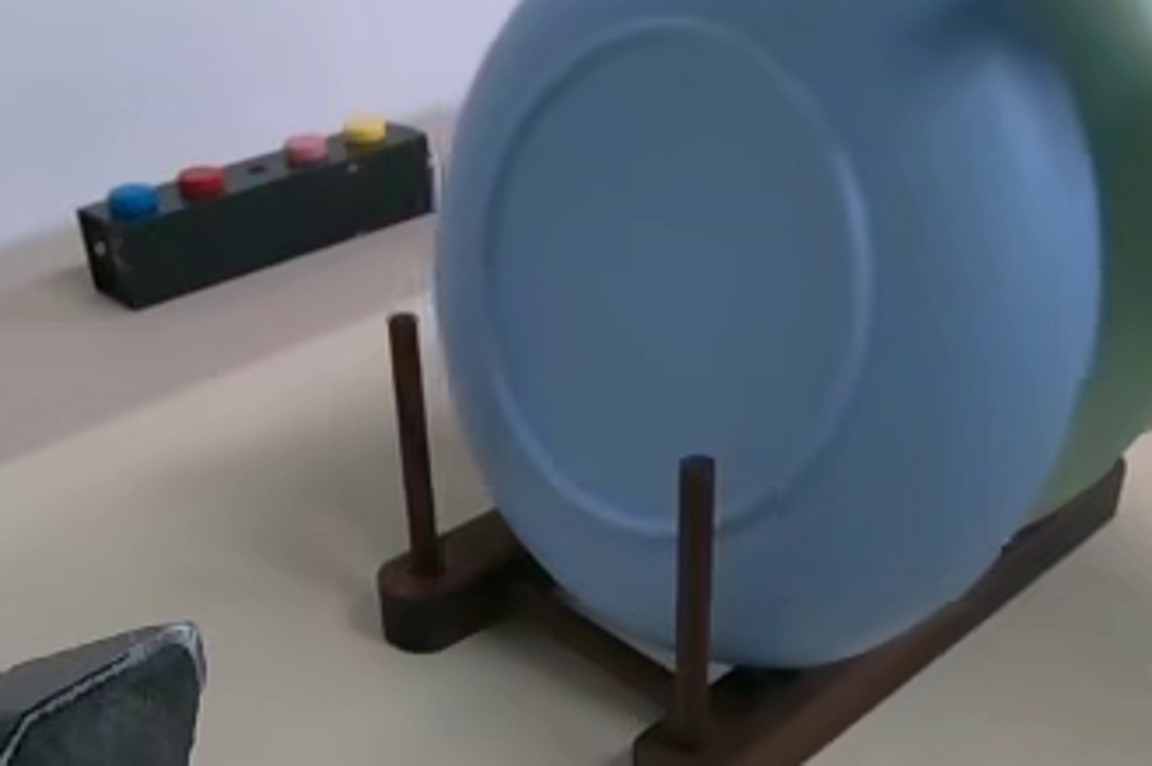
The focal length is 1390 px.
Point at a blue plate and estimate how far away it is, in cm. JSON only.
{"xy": [768, 229], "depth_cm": 27.0}
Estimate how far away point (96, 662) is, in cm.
8.8
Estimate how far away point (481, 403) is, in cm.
32.8
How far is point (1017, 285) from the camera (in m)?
0.258
